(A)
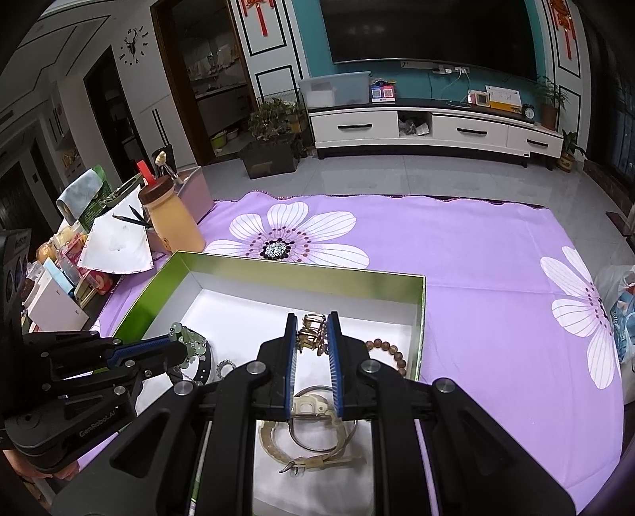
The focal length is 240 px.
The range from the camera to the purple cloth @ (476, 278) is 0.241 m.
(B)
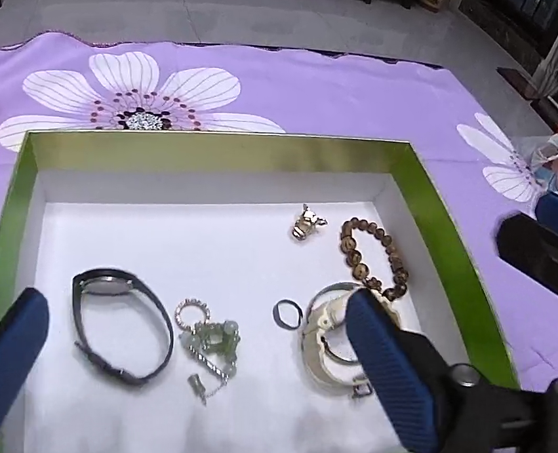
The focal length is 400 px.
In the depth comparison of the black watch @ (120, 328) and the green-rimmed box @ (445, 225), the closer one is the black watch.
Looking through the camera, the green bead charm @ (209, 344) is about 0.236 m away.
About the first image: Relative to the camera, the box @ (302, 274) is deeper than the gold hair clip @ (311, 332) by 0.097 m.
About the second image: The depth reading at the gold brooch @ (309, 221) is 0.303 m.
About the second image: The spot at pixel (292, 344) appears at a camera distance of 0.256 m.
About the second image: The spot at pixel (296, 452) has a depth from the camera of 0.215 m.
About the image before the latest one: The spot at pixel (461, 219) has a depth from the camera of 0.321 m.
